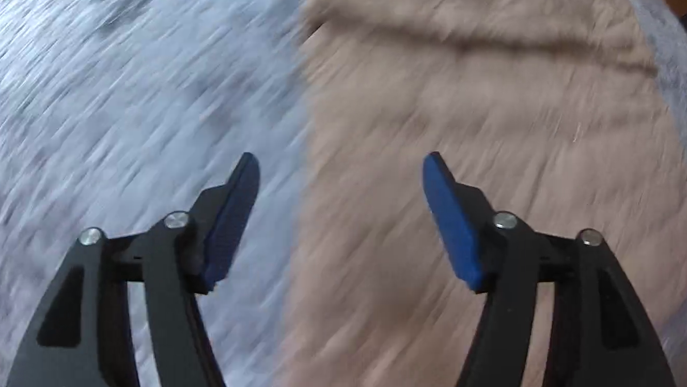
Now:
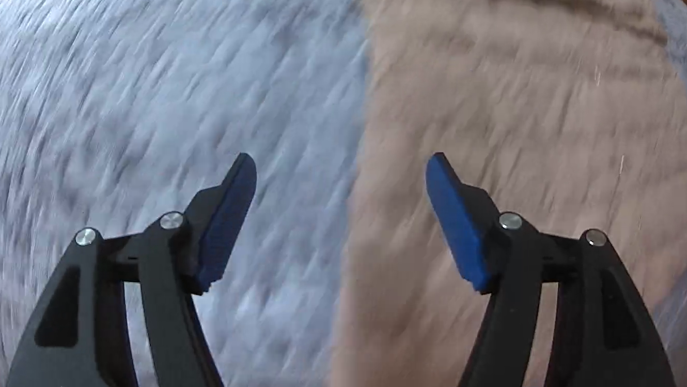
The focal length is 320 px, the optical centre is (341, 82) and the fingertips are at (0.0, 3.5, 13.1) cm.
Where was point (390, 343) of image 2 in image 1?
out of view
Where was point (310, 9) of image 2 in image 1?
[250, 80]
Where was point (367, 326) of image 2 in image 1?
out of view
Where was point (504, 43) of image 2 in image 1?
[470, 114]
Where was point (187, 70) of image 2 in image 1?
[127, 153]
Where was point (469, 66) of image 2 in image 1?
[426, 149]
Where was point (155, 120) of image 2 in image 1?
[103, 206]
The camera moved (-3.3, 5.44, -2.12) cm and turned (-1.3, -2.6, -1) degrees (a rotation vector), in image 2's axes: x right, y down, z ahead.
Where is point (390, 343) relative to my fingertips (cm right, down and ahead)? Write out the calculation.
Same point in image 1: out of view, so can't triangulate
Depth ~ 13.3 cm
Right of the camera ~ 2.8 cm
Down from the camera ~ 14.6 cm
From the fingertips = (right, down, depth) - fingertips = (2.8, 14.6, 13.3) - (0.0, 3.5, 13.1) = (2.8, 11.1, 0.2) cm
If I closed now, would that point be between the fingertips? no
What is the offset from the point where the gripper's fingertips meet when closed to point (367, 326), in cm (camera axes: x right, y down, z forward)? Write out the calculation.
Same point in image 1: out of view, so can't triangulate
Depth ~ 13.8 cm
Right of the camera ~ 1.4 cm
Down from the camera ~ 13.4 cm
From the fingertips = (right, down, depth) - fingertips = (1.4, 13.4, 13.8) - (0.0, 3.5, 13.1) = (1.4, 9.9, 0.7) cm
If I closed now, would that point be between the fingertips? no
